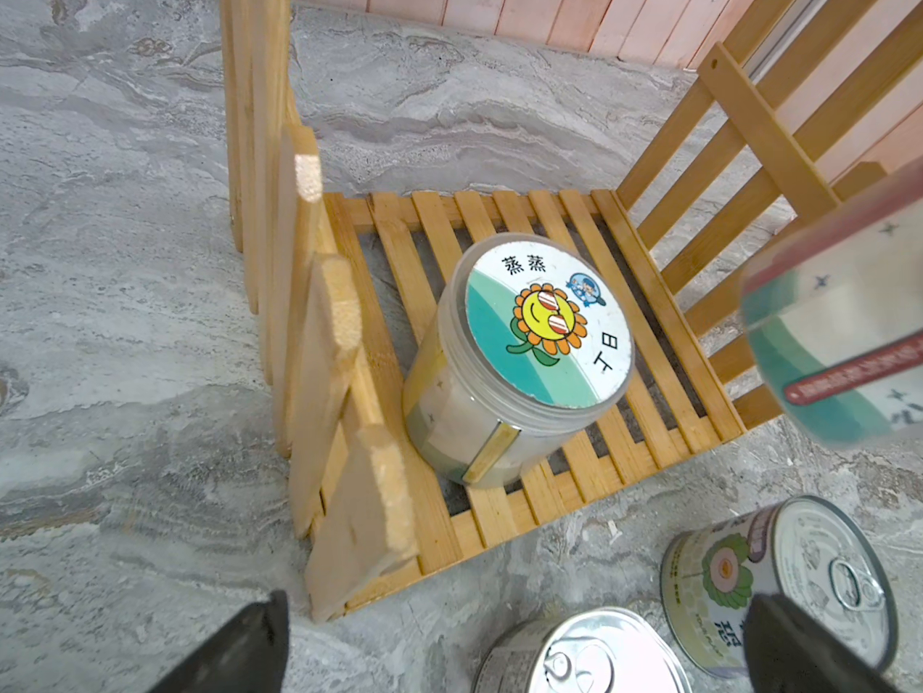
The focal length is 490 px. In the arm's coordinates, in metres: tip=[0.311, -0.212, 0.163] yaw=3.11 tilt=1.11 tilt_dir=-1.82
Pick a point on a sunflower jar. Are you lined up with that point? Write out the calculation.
Sunflower jar: at (525, 356)
Where the gripper would land, going straight down: (382, 657)
Error right in the picture: about 0.022 m
Error up in the picture: about 0.085 m
Picture right, in the arm's axes = (cos(yaw), sin(yaw)) = (cos(3.11), sin(3.11)) = (-1.000, 0.032)
Picture up, in the arm's axes = (-sin(yaw), cos(yaw)) = (-0.032, -1.000)
Move = error right * picture right + error up * picture up = 0.022 * (-1.000, 0.032) + 0.085 * (-0.032, -1.000) = (-0.025, -0.084) m
Goal = tip + move = (0.311, -0.212) + (-0.025, -0.084) = (0.286, -0.296) m
Length of the move = sqrt((-0.025)^2 + (-0.084)^2) = 0.088 m
Lined up (within 0.02 m)? 0.088 >= 0.02, so no
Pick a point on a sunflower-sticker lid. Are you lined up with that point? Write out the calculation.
Sunflower-sticker lid: at (545, 317)
Where the gripper would land, going straight down: (382, 657)
Error right in the picture: about 0.031 m
Error up in the picture: about 0.103 m
Picture right, in the arm's axes = (cos(yaw), sin(yaw)) = (cos(3.11), sin(3.11)) = (-1.000, 0.032)
Picture up, in the arm's axes = (-sin(yaw), cos(yaw)) = (-0.032, -1.000)
Move = error right * picture right + error up * picture up = 0.031 * (-1.000, 0.032) + 0.103 * (-0.032, -1.000) = (-0.034, -0.102) m
Goal = tip + move = (0.311, -0.212) + (-0.034, -0.102) = (0.277, -0.314) m
Length of the move = sqrt((-0.034)^2 + (-0.102)^2) = 0.108 m
Lined up (within 0.02 m)? 0.108 >= 0.02, so no
